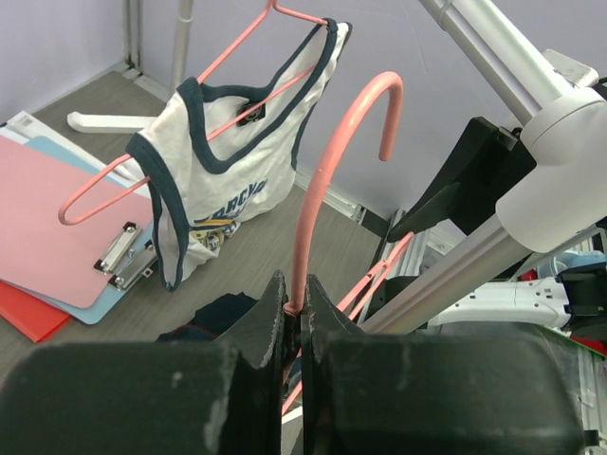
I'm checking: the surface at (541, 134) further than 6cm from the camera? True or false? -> true
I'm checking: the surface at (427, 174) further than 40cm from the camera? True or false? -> true
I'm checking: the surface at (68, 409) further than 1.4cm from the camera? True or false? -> true
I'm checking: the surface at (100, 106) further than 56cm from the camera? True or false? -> true
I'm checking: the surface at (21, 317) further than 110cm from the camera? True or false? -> false
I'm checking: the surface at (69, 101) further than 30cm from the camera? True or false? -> true
